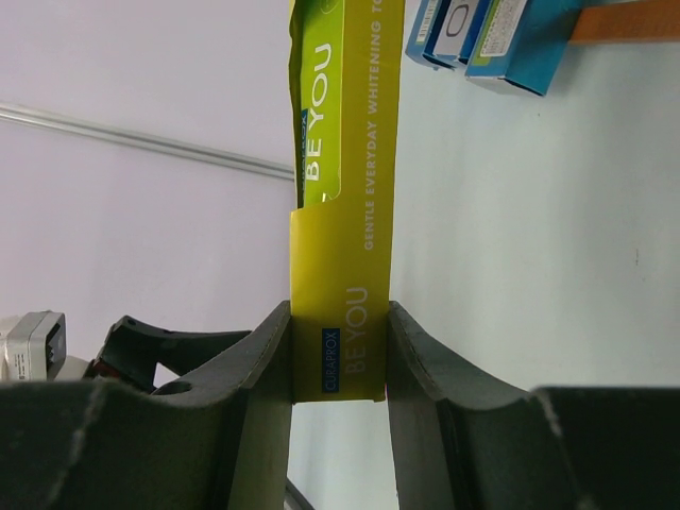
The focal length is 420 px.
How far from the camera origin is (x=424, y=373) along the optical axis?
0.079 meters

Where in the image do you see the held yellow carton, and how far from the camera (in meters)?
(345, 158), 0.113 meters

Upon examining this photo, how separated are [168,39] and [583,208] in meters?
0.646

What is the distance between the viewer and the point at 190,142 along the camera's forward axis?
0.957m

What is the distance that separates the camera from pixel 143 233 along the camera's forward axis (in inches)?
36.28

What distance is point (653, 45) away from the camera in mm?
233

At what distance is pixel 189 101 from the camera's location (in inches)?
31.25

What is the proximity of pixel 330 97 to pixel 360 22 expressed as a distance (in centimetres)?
2.0

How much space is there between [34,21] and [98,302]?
513mm

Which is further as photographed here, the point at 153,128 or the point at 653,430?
the point at 153,128

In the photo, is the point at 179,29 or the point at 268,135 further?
the point at 268,135

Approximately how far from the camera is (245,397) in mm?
65

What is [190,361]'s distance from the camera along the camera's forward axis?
0.387 m

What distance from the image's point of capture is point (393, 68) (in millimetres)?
112

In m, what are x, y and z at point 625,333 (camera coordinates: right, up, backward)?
(0.154, -0.042, -0.225)

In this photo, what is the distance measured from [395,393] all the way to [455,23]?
323mm

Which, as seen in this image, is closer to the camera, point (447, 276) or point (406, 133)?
point (447, 276)

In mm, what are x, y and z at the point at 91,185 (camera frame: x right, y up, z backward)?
(-555, 158, -903)
